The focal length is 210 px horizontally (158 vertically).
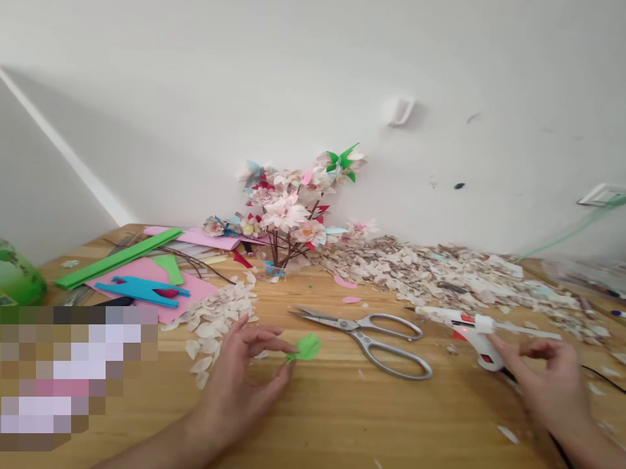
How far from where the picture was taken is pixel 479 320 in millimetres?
323

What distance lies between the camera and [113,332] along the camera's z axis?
0.985ft

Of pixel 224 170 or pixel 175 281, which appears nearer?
pixel 175 281

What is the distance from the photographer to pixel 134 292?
32.2cm

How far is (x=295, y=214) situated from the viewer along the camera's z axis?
1.219ft

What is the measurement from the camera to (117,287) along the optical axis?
0.33m

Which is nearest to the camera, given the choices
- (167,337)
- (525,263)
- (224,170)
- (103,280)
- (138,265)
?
(167,337)

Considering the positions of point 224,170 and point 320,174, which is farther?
point 224,170

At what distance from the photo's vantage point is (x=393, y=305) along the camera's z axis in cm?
42.7

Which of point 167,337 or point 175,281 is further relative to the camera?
point 175,281

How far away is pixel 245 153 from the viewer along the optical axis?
1.811 feet

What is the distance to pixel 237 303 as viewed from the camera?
35.4 cm

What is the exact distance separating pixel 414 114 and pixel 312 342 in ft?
1.90

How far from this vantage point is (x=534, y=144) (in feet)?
1.74

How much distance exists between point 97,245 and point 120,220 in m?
0.13

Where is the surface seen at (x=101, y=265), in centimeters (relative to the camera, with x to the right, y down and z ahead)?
(-42.1, 8.2, 37.1)

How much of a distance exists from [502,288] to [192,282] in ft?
2.30

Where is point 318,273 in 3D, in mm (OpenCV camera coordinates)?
(11, 120, 481)

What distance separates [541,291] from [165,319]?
822 millimetres

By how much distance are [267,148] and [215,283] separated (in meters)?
0.47

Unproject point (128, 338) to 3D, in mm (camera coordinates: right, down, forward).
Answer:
(-294, 221, 302)

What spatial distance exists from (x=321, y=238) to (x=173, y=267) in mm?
316

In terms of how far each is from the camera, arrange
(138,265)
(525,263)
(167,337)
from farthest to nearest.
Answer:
(525,263) → (138,265) → (167,337)
